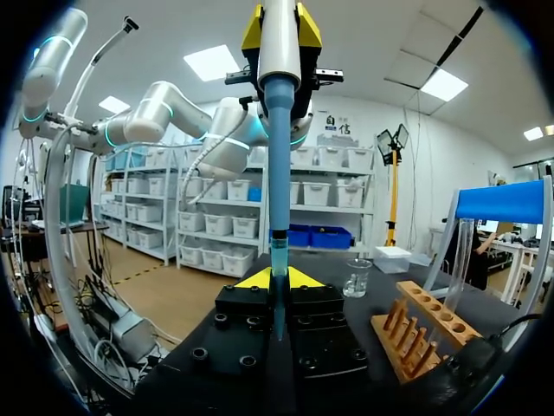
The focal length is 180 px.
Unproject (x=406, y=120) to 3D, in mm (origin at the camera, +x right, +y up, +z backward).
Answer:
(1989, 1288, -2175)

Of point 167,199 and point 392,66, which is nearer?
point 392,66

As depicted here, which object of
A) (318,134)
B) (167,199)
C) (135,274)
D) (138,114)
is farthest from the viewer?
(318,134)

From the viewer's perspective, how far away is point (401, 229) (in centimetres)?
215.3

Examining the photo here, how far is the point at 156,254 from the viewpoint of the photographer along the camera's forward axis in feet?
7.02

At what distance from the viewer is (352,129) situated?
230.7 centimetres

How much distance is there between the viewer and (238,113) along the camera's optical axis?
0.36 meters

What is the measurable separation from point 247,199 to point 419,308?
1.96 metres

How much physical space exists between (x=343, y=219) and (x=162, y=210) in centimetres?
279.3

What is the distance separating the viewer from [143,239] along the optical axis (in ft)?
7.24

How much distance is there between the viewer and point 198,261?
6.569ft

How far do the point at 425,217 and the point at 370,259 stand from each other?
2.31 m

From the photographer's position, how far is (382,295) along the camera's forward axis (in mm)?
360

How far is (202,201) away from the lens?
2.03 m

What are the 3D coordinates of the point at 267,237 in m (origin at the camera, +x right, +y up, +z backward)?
(-0.135, -0.375, -1.910)

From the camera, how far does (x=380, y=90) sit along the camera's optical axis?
196.0 centimetres

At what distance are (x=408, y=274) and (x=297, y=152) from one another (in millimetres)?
1716

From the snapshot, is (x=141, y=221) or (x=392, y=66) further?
(x=141, y=221)

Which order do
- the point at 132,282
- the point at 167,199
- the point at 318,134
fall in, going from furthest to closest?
the point at 318,134, the point at 167,199, the point at 132,282

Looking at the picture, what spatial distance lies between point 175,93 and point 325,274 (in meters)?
0.73

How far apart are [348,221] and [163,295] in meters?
2.36

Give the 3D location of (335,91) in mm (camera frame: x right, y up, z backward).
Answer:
(802, 1623, -2239)

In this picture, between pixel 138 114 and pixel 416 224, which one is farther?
pixel 416 224
